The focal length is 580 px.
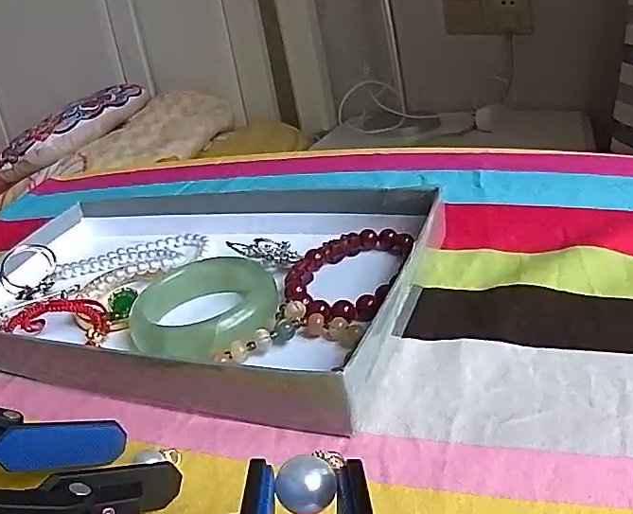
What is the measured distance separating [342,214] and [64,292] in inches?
7.34

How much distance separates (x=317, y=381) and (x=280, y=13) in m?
1.105

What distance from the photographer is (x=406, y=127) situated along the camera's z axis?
106.6 cm

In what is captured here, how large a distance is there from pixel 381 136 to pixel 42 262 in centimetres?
75.9

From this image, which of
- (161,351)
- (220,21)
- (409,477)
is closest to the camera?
(409,477)

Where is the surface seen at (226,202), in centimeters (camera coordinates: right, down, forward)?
(-6.1, -3.8, 39.4)

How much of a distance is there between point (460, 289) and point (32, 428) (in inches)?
8.32

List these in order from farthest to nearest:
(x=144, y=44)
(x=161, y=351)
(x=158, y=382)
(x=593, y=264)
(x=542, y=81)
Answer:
(x=144, y=44)
(x=542, y=81)
(x=593, y=264)
(x=161, y=351)
(x=158, y=382)

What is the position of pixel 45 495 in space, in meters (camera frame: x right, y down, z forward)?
(-0.078, 0.066, 0.144)

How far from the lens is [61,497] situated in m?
0.147

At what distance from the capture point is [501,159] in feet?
1.480

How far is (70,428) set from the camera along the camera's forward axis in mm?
197

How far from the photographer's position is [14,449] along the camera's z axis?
18.0 centimetres

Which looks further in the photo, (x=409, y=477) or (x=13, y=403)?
(x=13, y=403)

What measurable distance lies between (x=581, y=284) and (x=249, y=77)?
1.116 m

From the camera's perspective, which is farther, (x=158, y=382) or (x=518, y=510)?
(x=158, y=382)

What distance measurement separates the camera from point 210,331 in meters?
0.261

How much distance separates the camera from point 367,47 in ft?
3.841

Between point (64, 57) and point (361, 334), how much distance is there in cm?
146.4

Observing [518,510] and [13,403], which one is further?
[13,403]

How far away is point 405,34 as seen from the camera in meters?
1.129

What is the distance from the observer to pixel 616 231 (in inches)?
12.37

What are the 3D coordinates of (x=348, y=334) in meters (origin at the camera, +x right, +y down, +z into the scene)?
(0.014, 0.034, 0.259)
